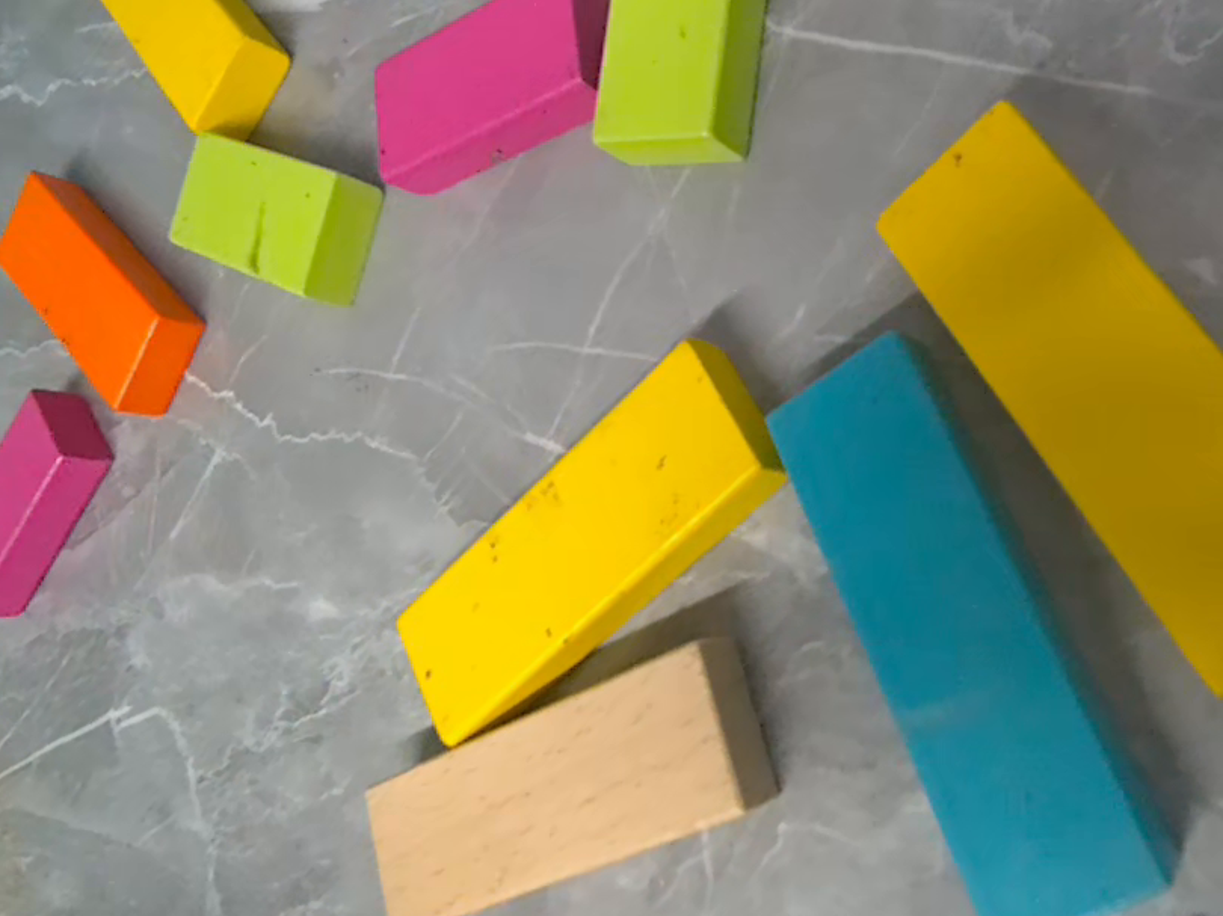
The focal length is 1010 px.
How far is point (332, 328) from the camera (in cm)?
26.0
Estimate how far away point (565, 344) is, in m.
0.224
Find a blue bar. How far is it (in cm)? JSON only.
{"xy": [965, 633], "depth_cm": 16.1}
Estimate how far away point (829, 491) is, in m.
0.176
